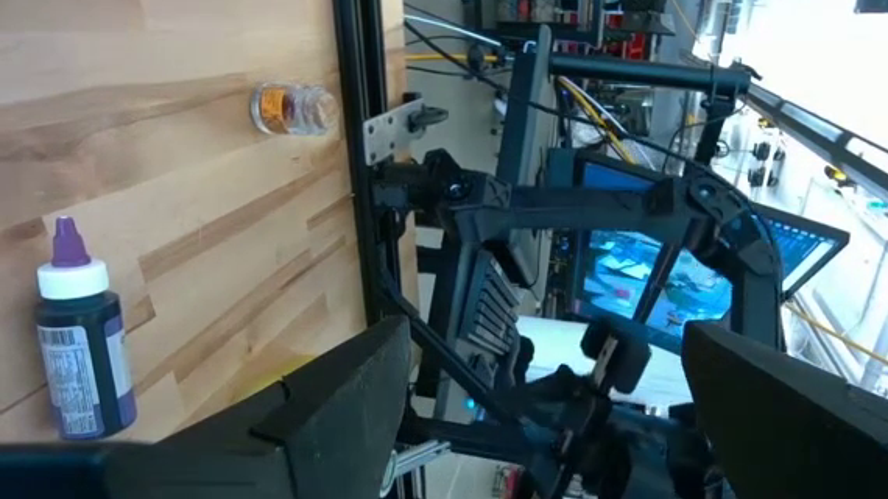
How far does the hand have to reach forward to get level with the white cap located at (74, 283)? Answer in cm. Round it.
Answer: 14
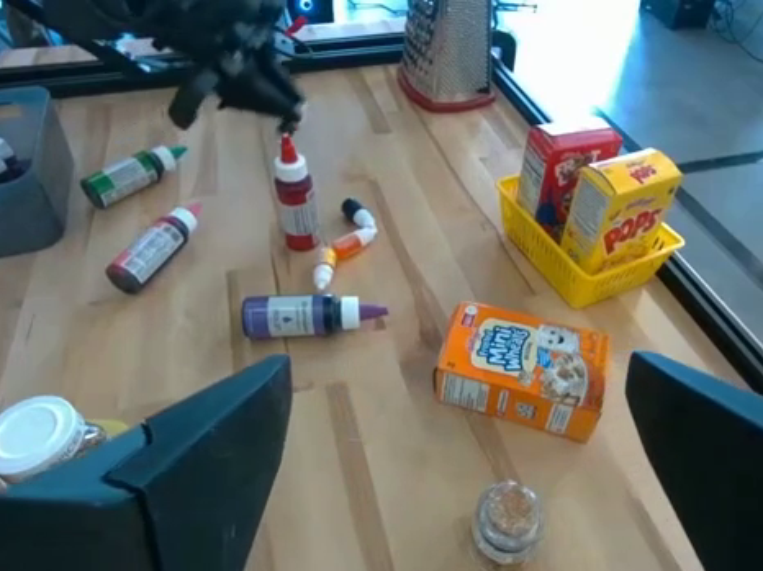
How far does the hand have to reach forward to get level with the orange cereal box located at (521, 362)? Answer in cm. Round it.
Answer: 25
